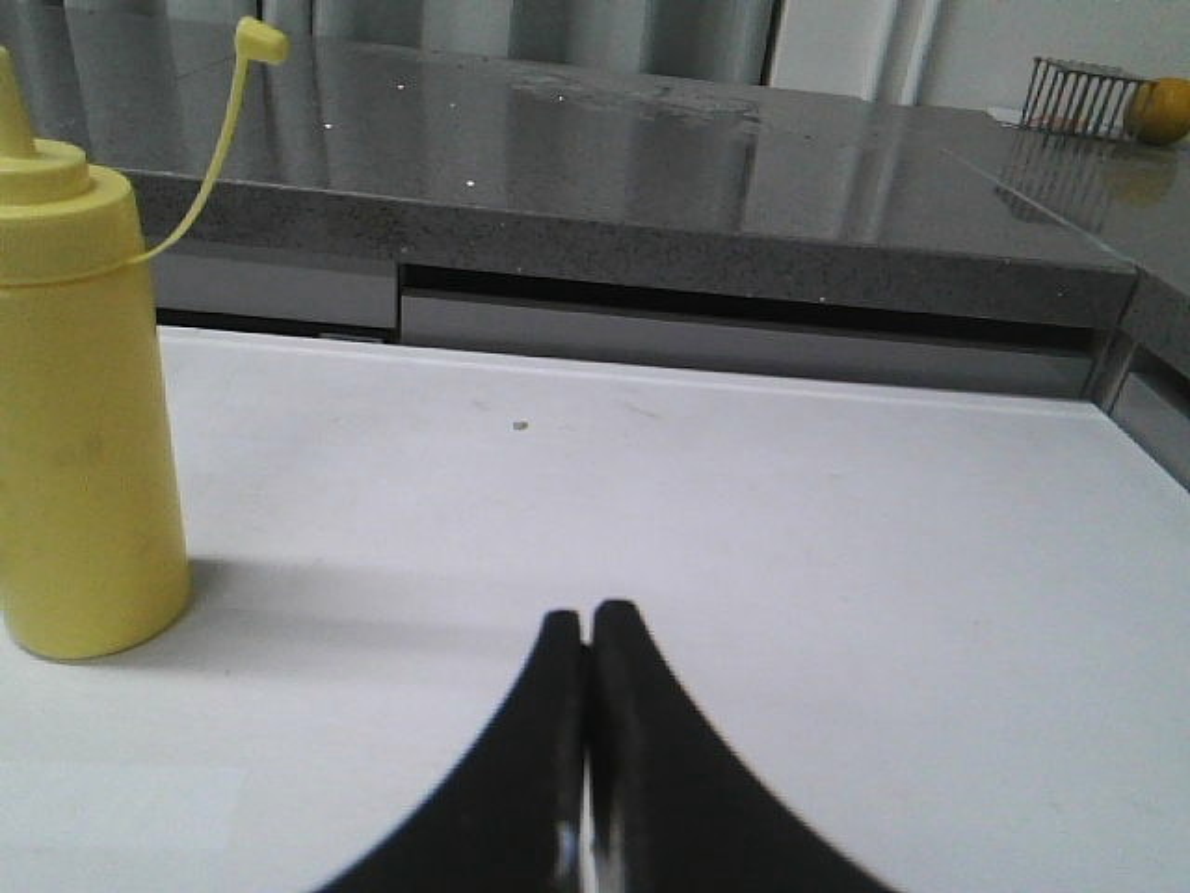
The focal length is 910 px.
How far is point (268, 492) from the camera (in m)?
0.429
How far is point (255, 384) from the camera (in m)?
0.517
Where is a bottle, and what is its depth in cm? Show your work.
Position in the image: (93, 544)
Edges: (94, 166), (94, 655)
Size in pixels = 655 - 166 = 489 px
True size: about 16.6 cm
Distance from the camera = focal length * true size / size in pixels = 910 * 16.6 / 489 = 30.9 cm
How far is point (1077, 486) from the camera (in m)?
0.511
